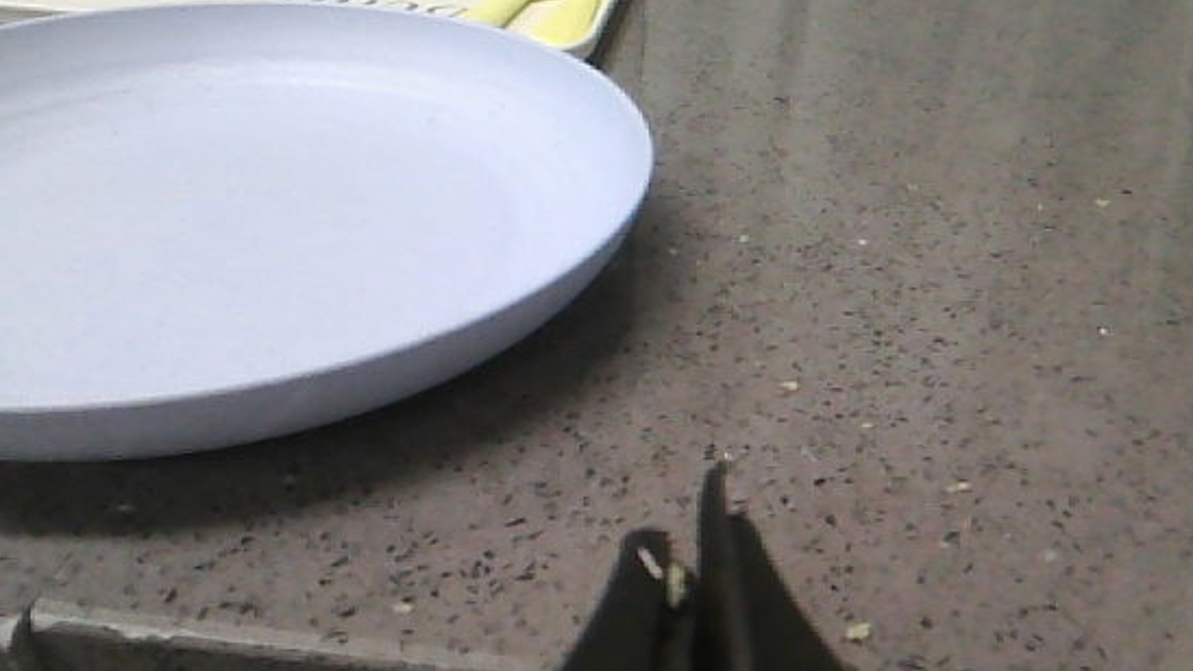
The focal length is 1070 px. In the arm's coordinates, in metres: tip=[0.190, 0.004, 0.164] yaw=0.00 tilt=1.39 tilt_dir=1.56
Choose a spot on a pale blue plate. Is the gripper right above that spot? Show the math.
Pale blue plate: pixel (268, 210)
Going straight down, the gripper lands: below the image
Error right in the image ≈ -0.116 m
Error up in the image ≈ 0.190 m
Image right, in the arm's axes = (cos(yaw), sin(yaw)) = (cos(0.00), sin(0.00)) = (1.000, 0.000)
Image up, in the arm's axes = (-sin(yaw), cos(yaw)) = (0.000, 1.000)
Move = error right × image right + error up × image up = -0.116 × (1.000, 0.000) + 0.190 × (0.000, 1.000) = (-0.116, 0.190) m
Goal = tip + move = (0.190, 0.004) + (-0.116, 0.190) = (0.074, 0.194) m
Length of the move = √((-0.116)² + 0.190²) = 0.223 m
Lined up (within 0.02 m)? 0.223 ≥ 0.02, so no
